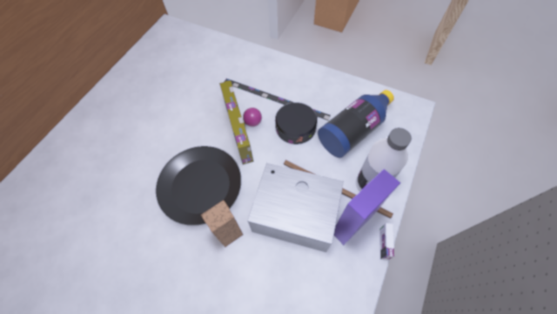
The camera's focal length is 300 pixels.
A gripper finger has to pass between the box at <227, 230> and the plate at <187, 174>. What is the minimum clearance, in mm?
15
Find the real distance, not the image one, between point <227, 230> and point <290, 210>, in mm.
100
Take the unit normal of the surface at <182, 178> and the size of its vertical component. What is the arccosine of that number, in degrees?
0
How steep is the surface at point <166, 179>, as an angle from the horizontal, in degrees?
26
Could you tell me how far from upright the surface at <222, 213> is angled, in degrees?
90
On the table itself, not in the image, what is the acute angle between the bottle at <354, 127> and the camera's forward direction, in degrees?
51
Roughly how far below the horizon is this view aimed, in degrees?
62
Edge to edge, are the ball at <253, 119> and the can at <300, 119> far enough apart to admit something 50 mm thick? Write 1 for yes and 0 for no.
0
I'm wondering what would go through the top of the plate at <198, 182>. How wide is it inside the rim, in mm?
156
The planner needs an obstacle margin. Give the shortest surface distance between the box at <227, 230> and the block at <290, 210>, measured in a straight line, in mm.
14
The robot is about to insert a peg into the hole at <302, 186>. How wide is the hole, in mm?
21
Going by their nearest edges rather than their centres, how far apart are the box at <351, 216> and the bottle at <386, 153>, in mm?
22
